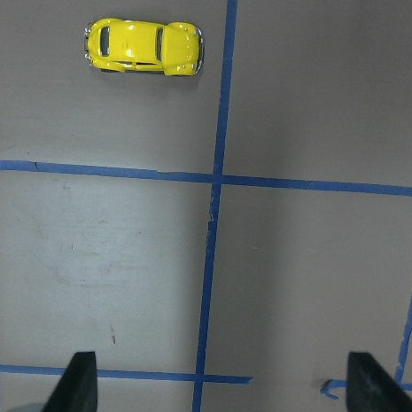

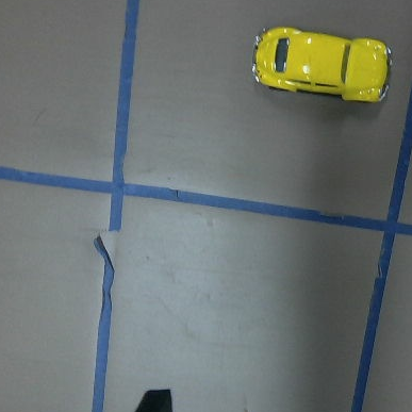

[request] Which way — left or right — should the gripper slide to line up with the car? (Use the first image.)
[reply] left
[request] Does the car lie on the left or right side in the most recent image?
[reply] right
